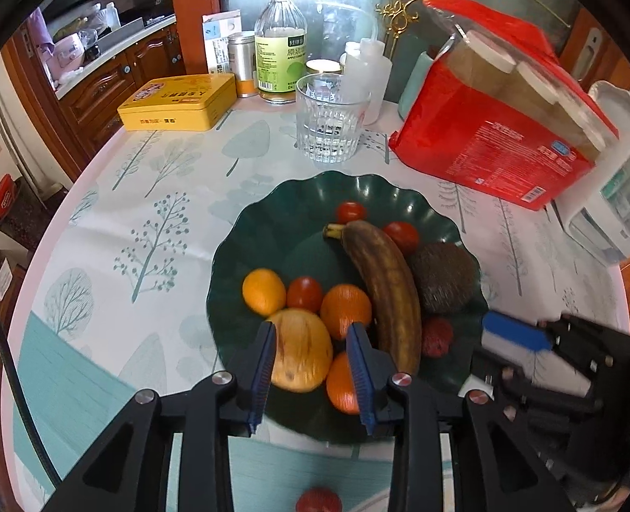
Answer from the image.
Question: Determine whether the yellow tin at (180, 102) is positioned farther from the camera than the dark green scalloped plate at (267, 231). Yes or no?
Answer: Yes

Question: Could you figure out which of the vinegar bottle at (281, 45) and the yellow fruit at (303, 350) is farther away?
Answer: The vinegar bottle

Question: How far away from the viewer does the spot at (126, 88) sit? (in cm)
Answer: About 84.8 cm

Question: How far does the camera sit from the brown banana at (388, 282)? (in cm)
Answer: About 17.4 cm

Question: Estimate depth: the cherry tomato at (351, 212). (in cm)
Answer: About 23.9 cm

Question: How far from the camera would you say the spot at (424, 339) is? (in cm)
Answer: About 18.0 cm

